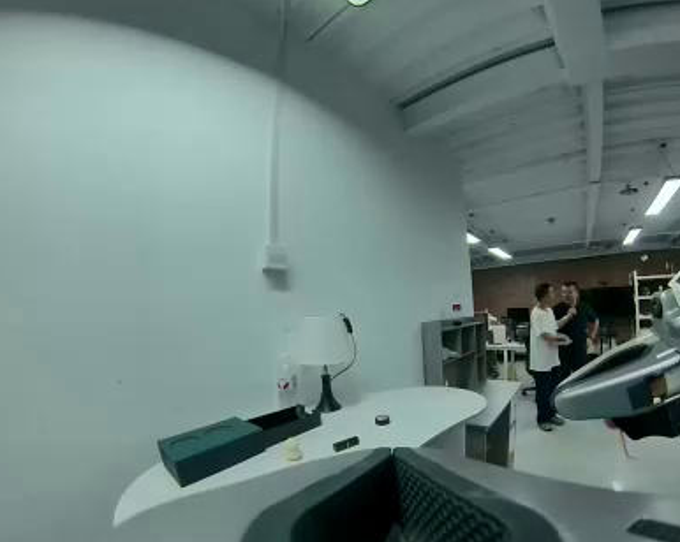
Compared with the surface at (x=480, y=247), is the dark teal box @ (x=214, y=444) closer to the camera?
Yes
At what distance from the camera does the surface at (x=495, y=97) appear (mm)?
Maybe 1341 mm.
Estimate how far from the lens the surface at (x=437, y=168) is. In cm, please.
Around 208.4 cm.
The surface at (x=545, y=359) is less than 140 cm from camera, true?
No
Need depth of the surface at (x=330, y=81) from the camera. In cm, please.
Roughly 137.1 cm from the viewpoint.
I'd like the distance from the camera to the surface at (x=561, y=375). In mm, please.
About 2033 mm from the camera.
